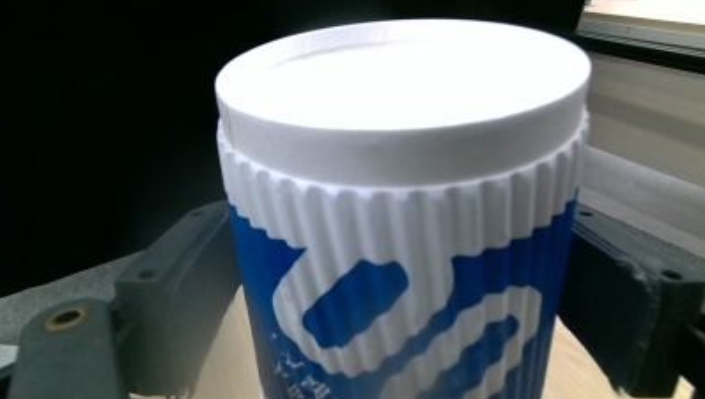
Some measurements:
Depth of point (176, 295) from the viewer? About 6.8 cm from the camera.
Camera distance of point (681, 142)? 131.4 cm from the camera.
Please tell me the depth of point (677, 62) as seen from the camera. I'd say 94.6 cm.
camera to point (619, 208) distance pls Looks like 166.0 cm.
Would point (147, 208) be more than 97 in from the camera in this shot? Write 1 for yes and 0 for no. 0
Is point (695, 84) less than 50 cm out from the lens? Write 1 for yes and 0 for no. 0
